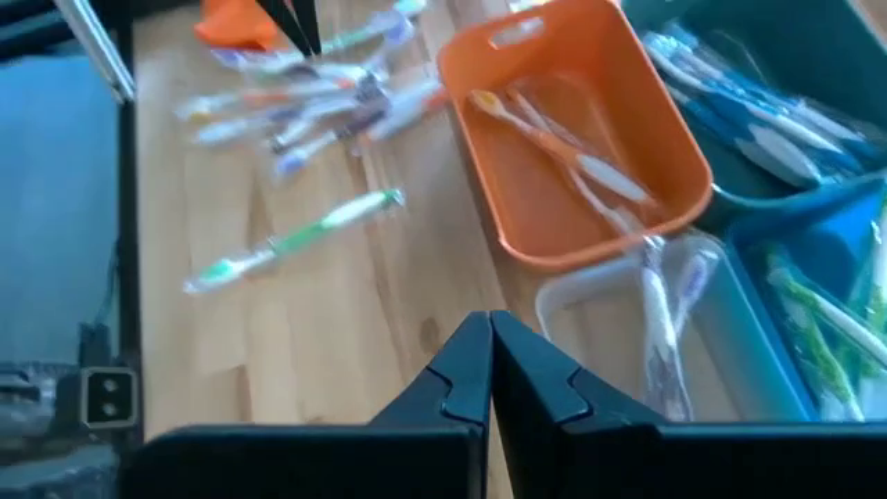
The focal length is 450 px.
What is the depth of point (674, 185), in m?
0.322
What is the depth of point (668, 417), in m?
0.291
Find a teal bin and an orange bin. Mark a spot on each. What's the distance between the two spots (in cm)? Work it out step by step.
Teal bin: at (805, 43), depth ≈ 34.7 cm
Orange bin: at (564, 42), depth ≈ 38.1 cm
Gap across the image ≈ 18.0 cm
Depth gap = 38.1 − 34.7 = 3.4 cm
Distance = √(gap across the image² + depth gap²) = √(18.0² + 3.4²) = 18.3 cm
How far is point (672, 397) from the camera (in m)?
0.287
